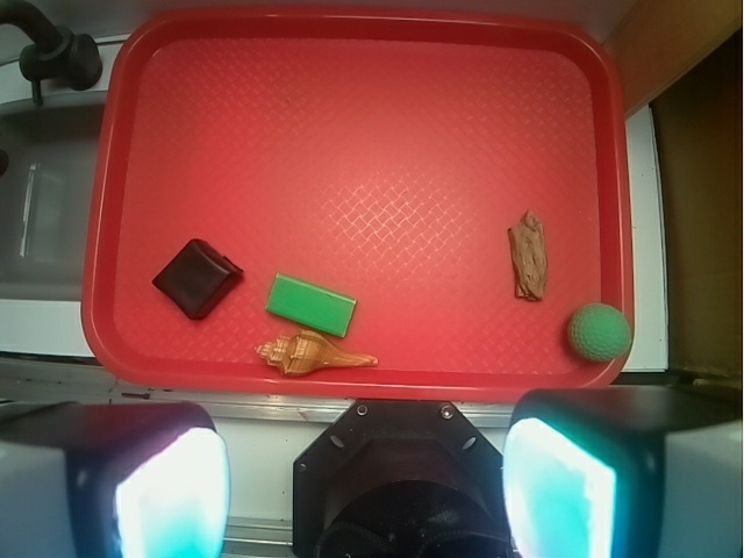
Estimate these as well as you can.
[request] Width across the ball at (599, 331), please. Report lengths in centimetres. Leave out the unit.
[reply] 4.3
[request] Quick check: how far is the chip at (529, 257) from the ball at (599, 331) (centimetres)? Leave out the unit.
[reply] 7.2
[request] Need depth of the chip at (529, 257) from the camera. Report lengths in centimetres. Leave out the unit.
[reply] 29.2
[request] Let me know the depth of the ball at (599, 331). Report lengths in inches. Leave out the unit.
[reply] 10.4
